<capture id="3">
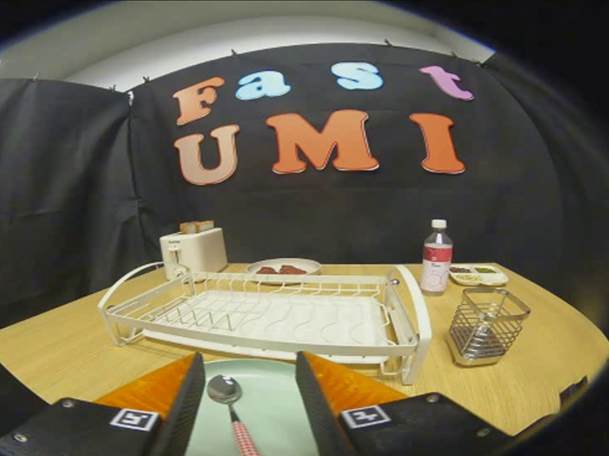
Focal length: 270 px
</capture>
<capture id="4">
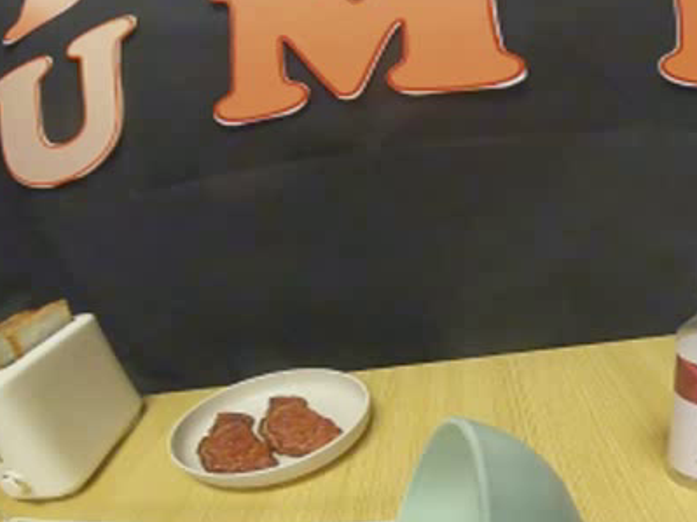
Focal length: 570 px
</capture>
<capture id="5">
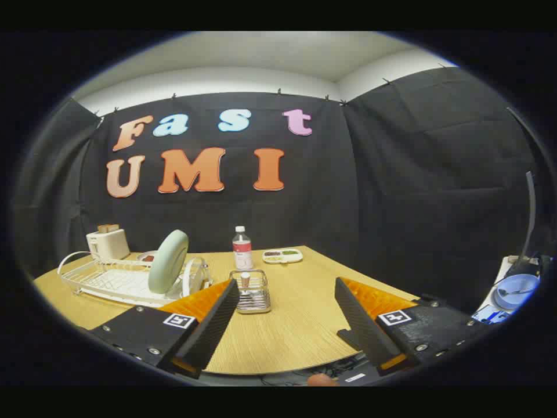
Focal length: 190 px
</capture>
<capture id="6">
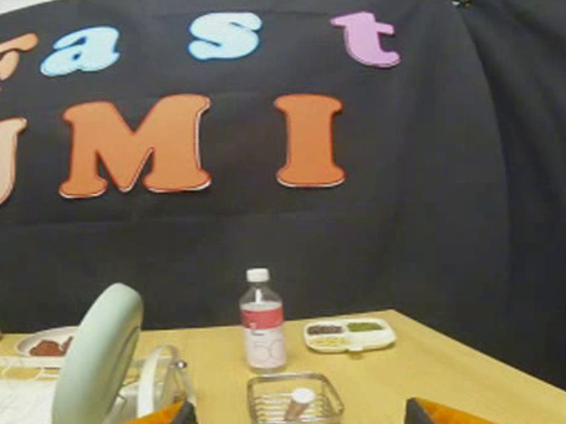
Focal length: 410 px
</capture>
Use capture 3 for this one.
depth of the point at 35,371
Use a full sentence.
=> The depth of the point at 35,371 is 17.3 cm.
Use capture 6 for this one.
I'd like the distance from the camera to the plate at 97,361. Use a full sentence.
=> Along the camera's viewing axis, the plate at 97,361 is 25.3 cm out.
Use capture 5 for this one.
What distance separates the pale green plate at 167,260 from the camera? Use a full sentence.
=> The depth of the pale green plate at 167,260 is 28.3 cm.
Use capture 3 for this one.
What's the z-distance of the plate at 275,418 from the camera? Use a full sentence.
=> The distance from the camera to the plate at 275,418 is 17.9 cm.
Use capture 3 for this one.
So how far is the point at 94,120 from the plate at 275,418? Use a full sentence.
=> The actual distance between the point at 94,120 and the plate at 275,418 is close to 128.3 cm.
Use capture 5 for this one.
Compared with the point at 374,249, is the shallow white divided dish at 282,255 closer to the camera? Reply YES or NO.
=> YES
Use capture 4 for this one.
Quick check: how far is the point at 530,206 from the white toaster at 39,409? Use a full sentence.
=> The actual distance between the point at 530,206 and the white toaster at 39,409 is close to 54.6 cm.
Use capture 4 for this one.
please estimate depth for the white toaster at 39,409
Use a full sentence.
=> Seen from the camera, the white toaster at 39,409 lies at a depth of 46.7 cm.
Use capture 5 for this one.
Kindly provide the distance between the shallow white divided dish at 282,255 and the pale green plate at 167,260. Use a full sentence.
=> The estimated distance from the pale green plate at 167,260 to the shallow white divided dish at 282,255 is 51.4 cm.
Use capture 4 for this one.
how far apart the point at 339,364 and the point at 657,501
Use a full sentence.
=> The point at 339,364 and the point at 657,501 sit about 44.9 cm from each other.
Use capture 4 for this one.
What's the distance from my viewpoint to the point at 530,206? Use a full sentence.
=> From the lens, the point at 530,206 is about 59.4 cm away.
